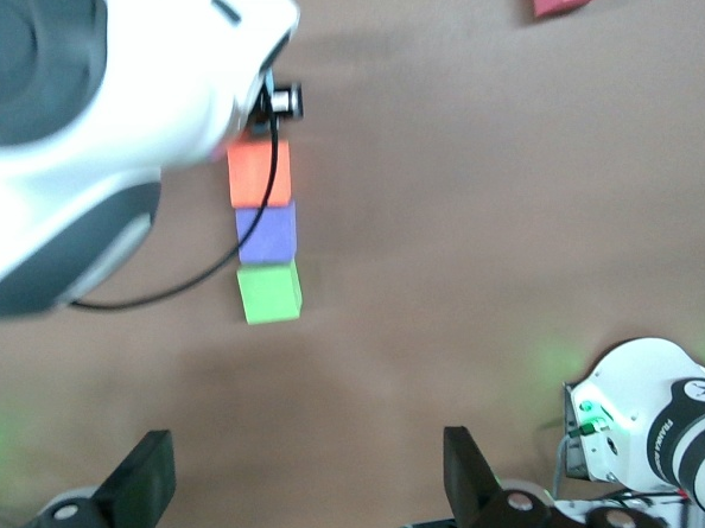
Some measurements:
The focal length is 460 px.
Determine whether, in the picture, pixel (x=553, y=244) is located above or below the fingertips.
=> Above
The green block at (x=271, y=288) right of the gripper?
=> No
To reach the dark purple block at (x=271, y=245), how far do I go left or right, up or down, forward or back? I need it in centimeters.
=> 6.1 cm left, 4.5 cm up and 33.8 cm forward
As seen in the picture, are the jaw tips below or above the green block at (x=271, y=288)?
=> Below
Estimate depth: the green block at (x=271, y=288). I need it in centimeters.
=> 50.1 cm
